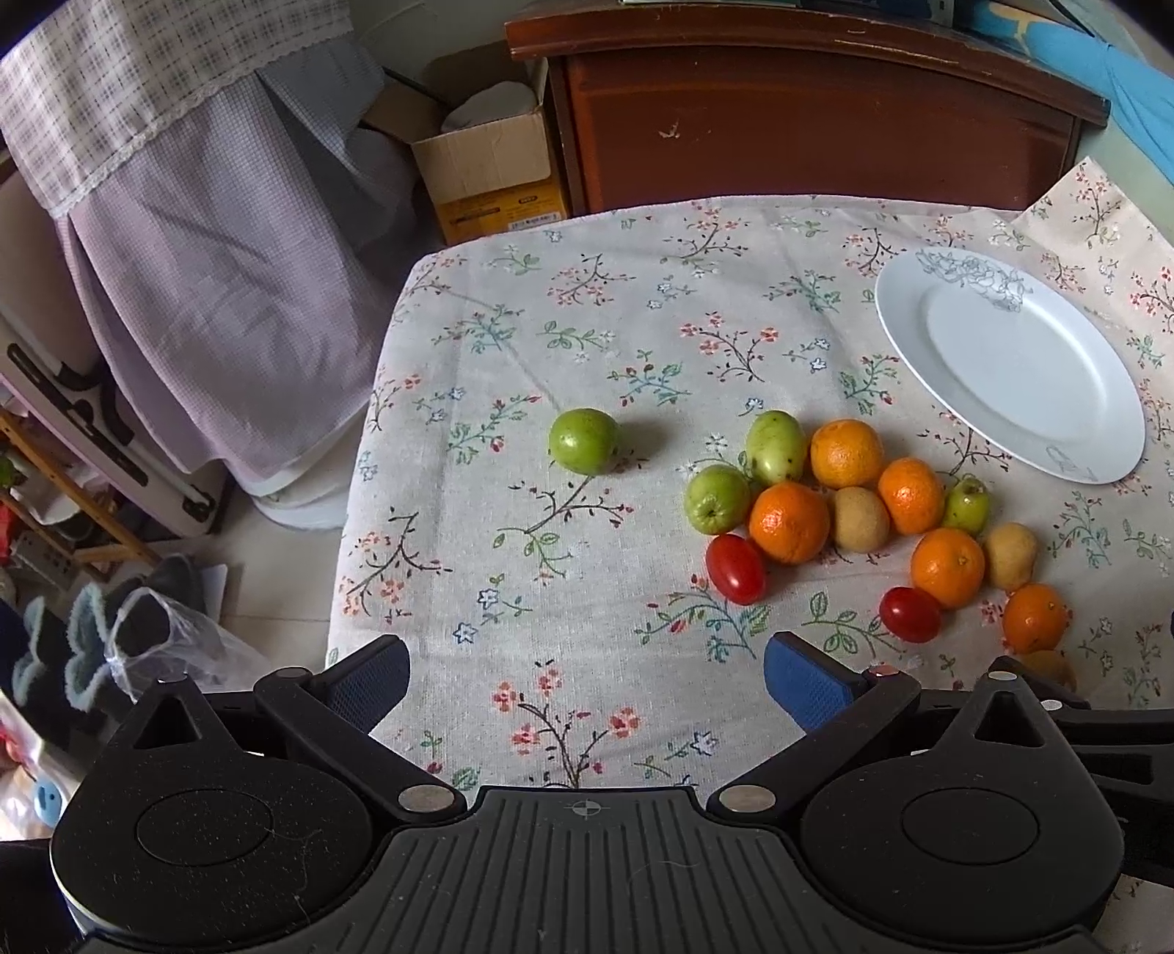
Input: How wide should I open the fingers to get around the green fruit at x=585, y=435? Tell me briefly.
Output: Edge to edge, the green fruit at x=585, y=435 spans 29 mm.
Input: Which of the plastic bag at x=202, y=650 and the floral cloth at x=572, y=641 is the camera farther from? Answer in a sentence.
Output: Depth comparison of the plastic bag at x=202, y=650 and the floral cloth at x=572, y=641: the farther is the plastic bag.
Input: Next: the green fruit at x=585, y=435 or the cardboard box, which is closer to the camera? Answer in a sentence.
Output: Between the green fruit at x=585, y=435 and the cardboard box, the one more in the foreground is the green fruit.
